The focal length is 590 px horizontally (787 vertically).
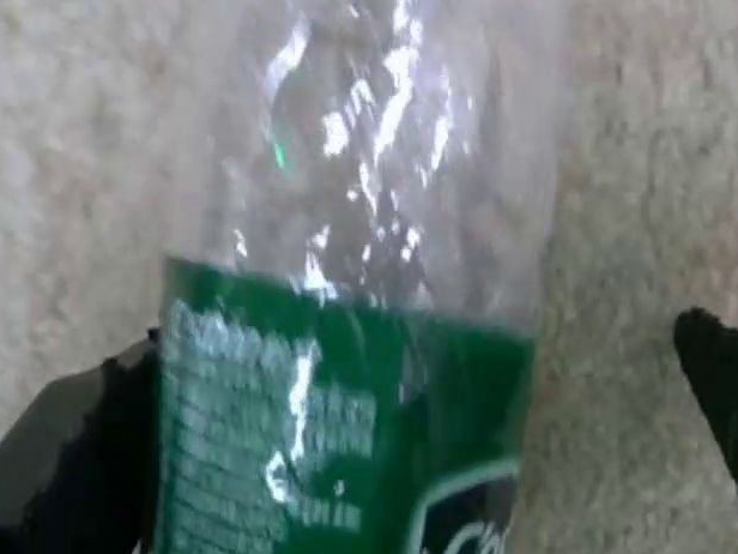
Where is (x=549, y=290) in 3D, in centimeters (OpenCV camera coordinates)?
(3.8, 0.2, 12.2)

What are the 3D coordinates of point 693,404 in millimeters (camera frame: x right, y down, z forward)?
(69, 20, 120)

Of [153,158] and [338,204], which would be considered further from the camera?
[153,158]

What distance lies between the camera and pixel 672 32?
0.387 ft

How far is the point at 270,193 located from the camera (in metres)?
0.082

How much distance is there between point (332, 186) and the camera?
8.2cm

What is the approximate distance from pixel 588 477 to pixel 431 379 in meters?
0.069

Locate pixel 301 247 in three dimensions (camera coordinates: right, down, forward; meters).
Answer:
(-0.009, -0.003, 0.078)

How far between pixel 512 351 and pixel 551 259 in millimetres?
46

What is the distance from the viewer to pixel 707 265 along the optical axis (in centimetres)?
11.9

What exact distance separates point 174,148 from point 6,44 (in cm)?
4.2

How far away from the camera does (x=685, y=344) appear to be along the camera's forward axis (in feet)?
0.373

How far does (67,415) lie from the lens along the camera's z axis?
8.5cm

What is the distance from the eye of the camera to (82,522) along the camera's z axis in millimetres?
81

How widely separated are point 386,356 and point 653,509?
85mm

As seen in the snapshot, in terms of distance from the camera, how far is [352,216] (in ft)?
0.266

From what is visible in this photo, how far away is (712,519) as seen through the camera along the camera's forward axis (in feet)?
0.396

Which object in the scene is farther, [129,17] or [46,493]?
[129,17]

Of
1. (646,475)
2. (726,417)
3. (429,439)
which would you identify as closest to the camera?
(429,439)

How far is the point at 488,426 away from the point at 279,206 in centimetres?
3.6

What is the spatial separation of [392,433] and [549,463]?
0.067 meters

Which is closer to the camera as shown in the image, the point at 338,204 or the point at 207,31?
the point at 338,204

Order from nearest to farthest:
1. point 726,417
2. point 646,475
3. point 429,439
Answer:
point 429,439 < point 726,417 < point 646,475
